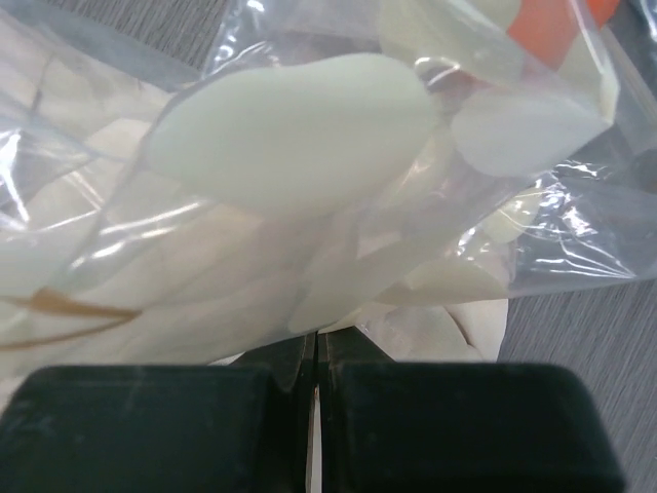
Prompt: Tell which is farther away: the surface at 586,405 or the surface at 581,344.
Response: surface at 581,344

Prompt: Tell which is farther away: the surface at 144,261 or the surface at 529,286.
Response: surface at 529,286

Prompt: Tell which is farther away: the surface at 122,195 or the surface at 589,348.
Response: surface at 589,348

